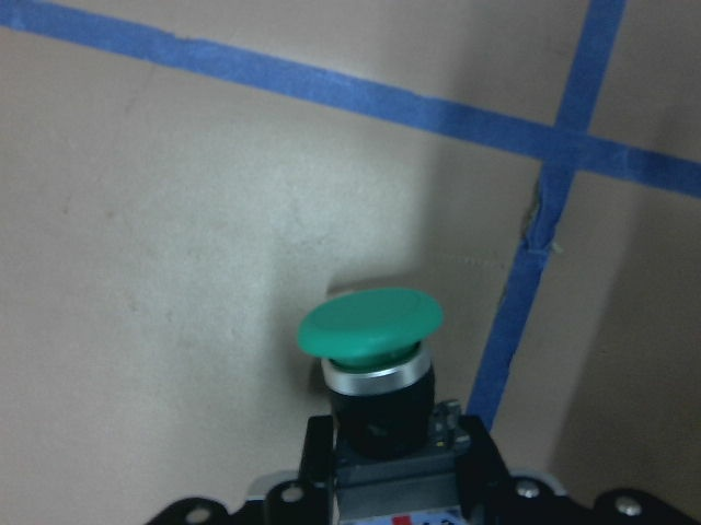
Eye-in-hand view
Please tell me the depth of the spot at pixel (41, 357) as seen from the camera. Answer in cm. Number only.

18

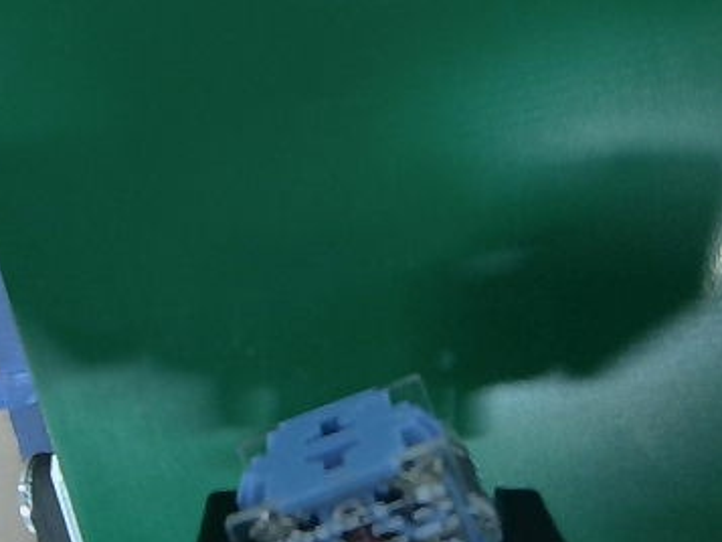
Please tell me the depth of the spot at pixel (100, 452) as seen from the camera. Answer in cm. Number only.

19

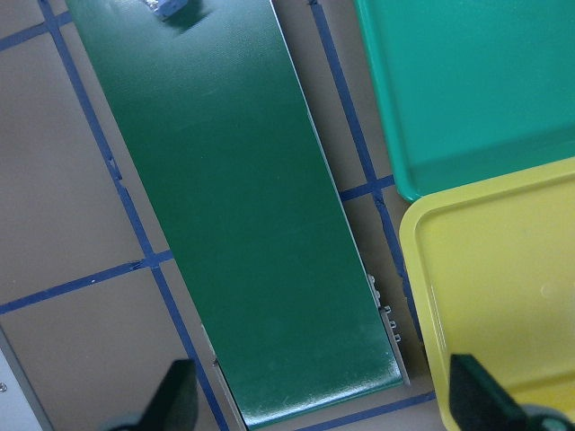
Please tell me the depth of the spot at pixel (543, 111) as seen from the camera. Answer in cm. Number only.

39

